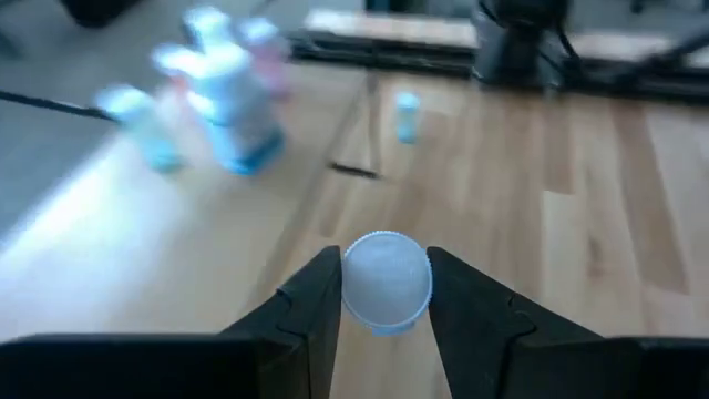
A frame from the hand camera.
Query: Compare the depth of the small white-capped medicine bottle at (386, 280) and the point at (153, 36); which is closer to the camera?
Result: the small white-capped medicine bottle at (386, 280)
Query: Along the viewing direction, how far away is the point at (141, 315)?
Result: 8.5 inches
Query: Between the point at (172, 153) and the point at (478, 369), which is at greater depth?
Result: the point at (172, 153)
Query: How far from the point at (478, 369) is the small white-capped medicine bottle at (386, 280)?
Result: 1.3 inches
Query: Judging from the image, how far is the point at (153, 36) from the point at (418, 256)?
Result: 120.3 inches
